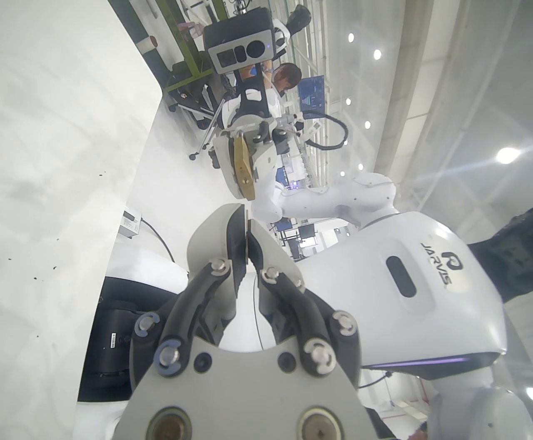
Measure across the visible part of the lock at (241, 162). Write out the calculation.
True size ≈ 5.3 cm
Endpoints: (237, 136), (248, 200)
Apparent size = √((248 - 237)² + (200 - 136)²) = 65 px
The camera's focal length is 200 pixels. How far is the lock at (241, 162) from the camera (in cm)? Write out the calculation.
Distance = focal length × true size / apparent size = 200 × 5.3 / 65 = 16.3 cm
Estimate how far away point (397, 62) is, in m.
3.913
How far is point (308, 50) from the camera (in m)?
4.397
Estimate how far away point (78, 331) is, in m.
0.206
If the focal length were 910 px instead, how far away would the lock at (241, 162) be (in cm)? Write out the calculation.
Distance = focal length × true size / apparent size = 910 × 5.3 / 65 = 74.2 cm
